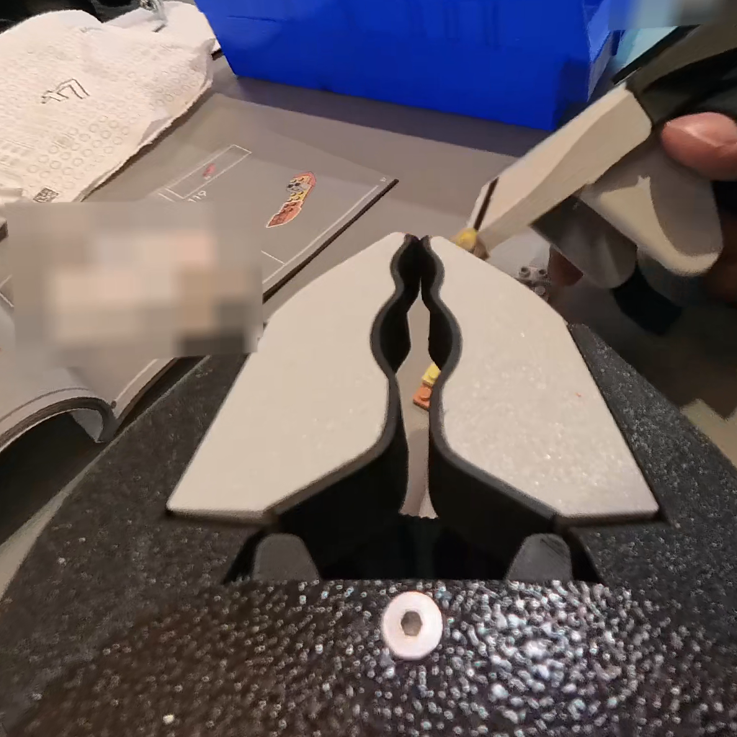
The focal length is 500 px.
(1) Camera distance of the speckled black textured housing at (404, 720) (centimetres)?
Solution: 4.9 cm.
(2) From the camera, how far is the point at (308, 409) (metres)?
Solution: 0.080 m.
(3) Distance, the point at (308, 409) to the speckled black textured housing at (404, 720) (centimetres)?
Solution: 4.1 cm.
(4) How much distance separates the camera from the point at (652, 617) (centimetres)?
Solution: 5.2 cm.
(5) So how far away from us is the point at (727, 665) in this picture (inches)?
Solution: 1.9 in.
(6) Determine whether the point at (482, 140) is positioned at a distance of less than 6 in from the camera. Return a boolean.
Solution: False
